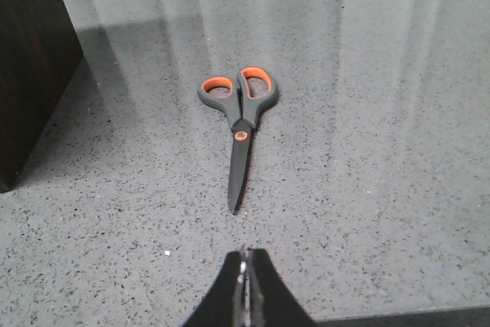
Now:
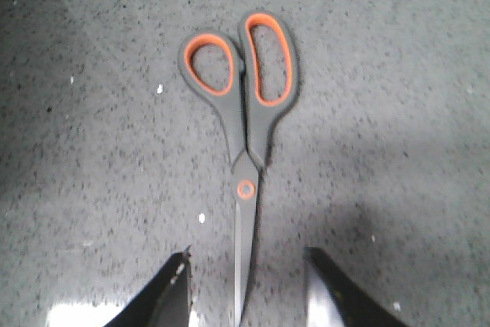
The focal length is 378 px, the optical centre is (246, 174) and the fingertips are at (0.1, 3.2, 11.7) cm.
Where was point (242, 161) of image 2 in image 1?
[238, 124]
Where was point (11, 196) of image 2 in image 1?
[71, 160]
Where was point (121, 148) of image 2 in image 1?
[154, 133]
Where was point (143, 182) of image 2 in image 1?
[167, 146]
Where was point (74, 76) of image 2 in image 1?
[129, 107]
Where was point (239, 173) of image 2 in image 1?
[237, 129]
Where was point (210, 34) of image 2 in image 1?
[218, 77]
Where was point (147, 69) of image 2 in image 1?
[177, 100]
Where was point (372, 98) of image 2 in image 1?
[329, 97]
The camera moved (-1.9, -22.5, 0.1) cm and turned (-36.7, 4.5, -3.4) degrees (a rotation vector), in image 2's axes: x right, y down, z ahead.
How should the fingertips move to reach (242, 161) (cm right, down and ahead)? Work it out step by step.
Match in image 1: (238, 124)
Lens distortion: small
Without the rotation = (238, 124) rotated by (36.7, -4.5, 3.4) degrees = (212, -197)
Disparity in y = -197 - 161 = -358 px
Pixels from centre = -197 - 174 = -371 px
Depth = (focal length · move down - pixels from centre · move ahead) / disparity = (378 · (-22.5) - (-371) · 0.1) / (-358) = (-8505 - (-37.1)) / (-358) = -8467.9 / (-358) = 23.7 cm
Right of the camera = (x - centre x) · depth / focal length = (242 - 246) · 23.7 / 378 = -0.3 cm
Down from the camera = (y - centre y) · depth / focal length = (161 - 174) · 23.7 / 378 = -0.8 cm
From the fingertips = (right, down, depth) - fingertips = (-0.3, -0.8, 23.7) - (0.1, 3.2, 11.7) = (-0.4, -4.0, 12.0) cm
Between the fingers? no
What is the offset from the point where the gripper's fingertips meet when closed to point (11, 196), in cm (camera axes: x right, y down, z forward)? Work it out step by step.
Match in image 1: (71, 160)
Lens distortion: small
Without the rotation = (71, 160) rotated by (36.7, -4.5, 3.4) degrees = (-18, -157)
Disparity in y = -157 - 196 = -353 px
Pixels from centre = -157 - 174 = -331 px
Depth = (focal length · move down - pixels from centre · move ahead) / disparity = (378 · (-22.5) - (-331) · 0.1) / (-353) = (-8505 - (-33.1)) / (-353) = -8471.9 / (-353) = 24.0 cm
Right of the camera ≈ -14.7 cm
Down from the camera ≈ 1.4 cm
From the fingertips = (right, down, depth) - fingertips = (-14.7, 1.4, 24.0) - (0.1, 3.2, 11.7) = (-14.8, -1.8, 12.3) cm
Between the fingers? no
